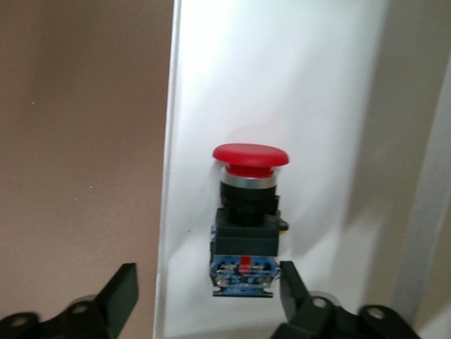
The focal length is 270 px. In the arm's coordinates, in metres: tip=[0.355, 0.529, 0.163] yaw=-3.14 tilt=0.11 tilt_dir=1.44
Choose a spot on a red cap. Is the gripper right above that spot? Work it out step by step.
Red cap: pixel (249, 160)
Where the gripper would land: (211, 246)
Gap right in the image ≈ 0.027 m
Gap up in the image ≈ 0.058 m
Image right, in the arm's axes = (cos(yaw), sin(yaw)) = (cos(-3.14), sin(-3.14)) = (-1.000, -0.002)
Image up, in the arm's axes = (-sin(yaw), cos(yaw)) = (0.002, -1.000)
Move = gap right × image right + gap up × image up = 0.027 × (-1.000, -0.002) + 0.058 × (0.002, -1.000) = (-0.027, -0.058) m
Goal = tip + move = (0.355, 0.529) + (-0.027, -0.058) = (0.328, 0.471) m
Distance to move = √((-0.027)² + (-0.058)²) = 0.064 m
Lined up (within 0.02 m)? 0.064 ≥ 0.02, so no
